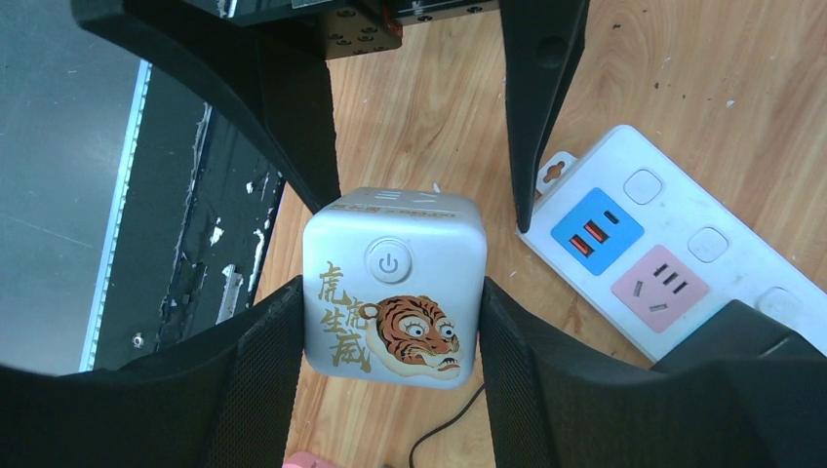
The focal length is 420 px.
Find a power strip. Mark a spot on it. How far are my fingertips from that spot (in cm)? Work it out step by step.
Where the fingertips would meet: pixel (393, 287), depth ~ 14.9 cm
Power strip: pixel (647, 246), depth ~ 21.0 cm
Ahead = object depth - fingertip depth = 21.0 - 14.9 = 6.1 cm
Right of the fingertips ~ 12.5 cm
Down from the fingertips ~ -1.2 cm
Straight-line distance = sqrt(ahead**2 + right**2 + down**2) = sqrt(6.1**2 + 12.5**2 + (-1.2)**2) = 14.0 cm
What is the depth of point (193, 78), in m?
0.13
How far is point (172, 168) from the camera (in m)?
0.30
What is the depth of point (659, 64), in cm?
22.8
